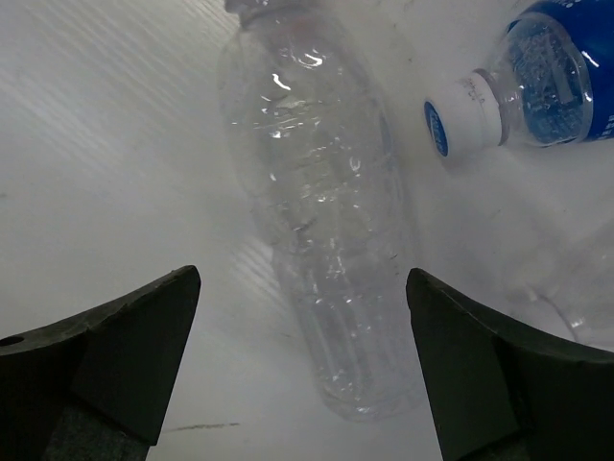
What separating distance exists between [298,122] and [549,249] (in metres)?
0.159

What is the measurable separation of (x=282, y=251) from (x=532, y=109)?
133 mm

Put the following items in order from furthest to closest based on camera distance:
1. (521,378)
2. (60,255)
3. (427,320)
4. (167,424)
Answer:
(167,424) → (60,255) → (427,320) → (521,378)

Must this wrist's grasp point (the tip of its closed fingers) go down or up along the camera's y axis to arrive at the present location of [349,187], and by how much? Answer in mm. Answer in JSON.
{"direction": "up", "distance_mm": 40}

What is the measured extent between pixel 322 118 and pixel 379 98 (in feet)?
0.093

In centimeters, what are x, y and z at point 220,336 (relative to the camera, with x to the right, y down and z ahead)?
(-5.7, 6.5, 22.5)

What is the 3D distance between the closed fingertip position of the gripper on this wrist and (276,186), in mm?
61

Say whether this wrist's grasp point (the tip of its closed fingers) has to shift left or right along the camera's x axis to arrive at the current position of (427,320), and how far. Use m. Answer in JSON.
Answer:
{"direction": "right", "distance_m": 0.042}

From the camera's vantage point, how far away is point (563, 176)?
198 mm

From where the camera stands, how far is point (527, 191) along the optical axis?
0.656ft

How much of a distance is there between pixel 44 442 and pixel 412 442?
25.7 centimetres

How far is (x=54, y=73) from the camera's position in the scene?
168mm

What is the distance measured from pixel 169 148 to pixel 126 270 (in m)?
0.074

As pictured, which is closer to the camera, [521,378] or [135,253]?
[521,378]

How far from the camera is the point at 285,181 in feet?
0.629

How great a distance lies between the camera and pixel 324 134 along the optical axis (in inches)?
7.24

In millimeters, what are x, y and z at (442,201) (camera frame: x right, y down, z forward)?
(67, -14, 200)

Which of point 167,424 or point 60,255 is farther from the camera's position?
point 167,424

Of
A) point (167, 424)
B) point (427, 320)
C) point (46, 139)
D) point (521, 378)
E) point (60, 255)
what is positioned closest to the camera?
point (521, 378)

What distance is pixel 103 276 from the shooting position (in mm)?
207

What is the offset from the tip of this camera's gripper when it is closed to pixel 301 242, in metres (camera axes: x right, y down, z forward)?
(-0.002, -0.011, 0.056)

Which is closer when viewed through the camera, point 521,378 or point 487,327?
point 521,378

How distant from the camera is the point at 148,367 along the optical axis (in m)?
0.106

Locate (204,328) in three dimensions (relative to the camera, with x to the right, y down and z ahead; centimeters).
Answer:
(-6.6, 6.0, 22.3)

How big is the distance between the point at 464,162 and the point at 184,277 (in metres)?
0.145

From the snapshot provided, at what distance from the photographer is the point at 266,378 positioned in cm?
23.9

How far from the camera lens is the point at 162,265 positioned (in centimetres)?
20.6
